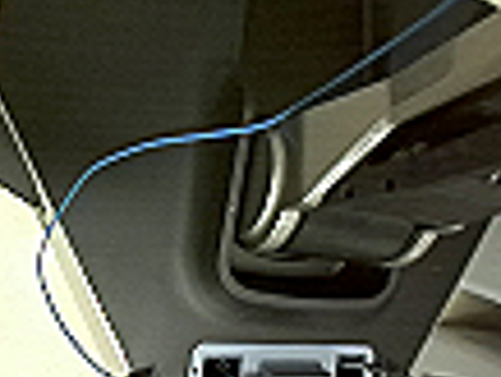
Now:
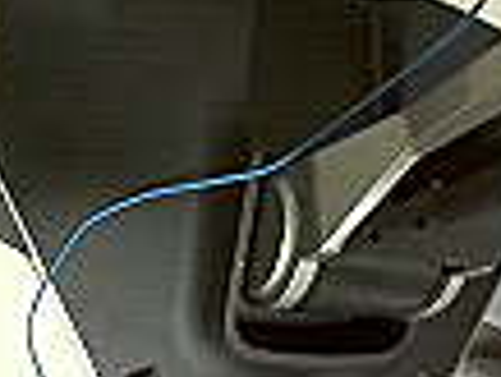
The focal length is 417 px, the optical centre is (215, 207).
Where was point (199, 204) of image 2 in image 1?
[195, 156]
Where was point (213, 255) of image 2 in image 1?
[208, 202]
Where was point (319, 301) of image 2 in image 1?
[301, 246]
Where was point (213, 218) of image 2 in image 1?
[208, 169]
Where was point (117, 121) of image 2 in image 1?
[119, 76]
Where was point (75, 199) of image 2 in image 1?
[81, 148]
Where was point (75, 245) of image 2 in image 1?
[80, 191]
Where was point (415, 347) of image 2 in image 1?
[397, 296]
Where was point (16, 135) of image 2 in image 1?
[25, 86]
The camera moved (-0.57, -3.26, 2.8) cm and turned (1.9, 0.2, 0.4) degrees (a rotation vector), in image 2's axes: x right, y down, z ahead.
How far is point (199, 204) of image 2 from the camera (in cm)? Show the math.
Same point in image 1: (195, 156)
Lens distortion: small
Corrected for the turn = (195, 156) rotated by (-1.9, -0.2, -0.4) degrees = (193, 170)
Disparity in y = 170 − 204 = -34 px
Pixels from centre = 170 − 207 = -37 px
Depth = (focal length × move down − pixels from centre × move ahead) / disparity = (417 × (-3.26) − (-37) × 2.8) / (-34) = (-1359.42 − (-103.6)) / (-34) = -1255.82 / (-34) = 36.9 cm
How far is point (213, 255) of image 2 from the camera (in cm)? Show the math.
Same point in image 1: (208, 202)
Lens distortion: small
Corrected for the turn = (208, 202) rotated by (-1.9, -0.2, -0.4) degrees = (207, 216)
Disparity in y = 216 − 255 = -39 px
Pixels from centre = 216 − 207 = 9 px
Depth = (focal length × move down − pixels from centre × move ahead) / disparity = (417 × (-3.26) − 9 × 2.8) / (-39) = (-1359.42 − 25.2) / (-39) = -1384.62 / (-39) = 35.5 cm
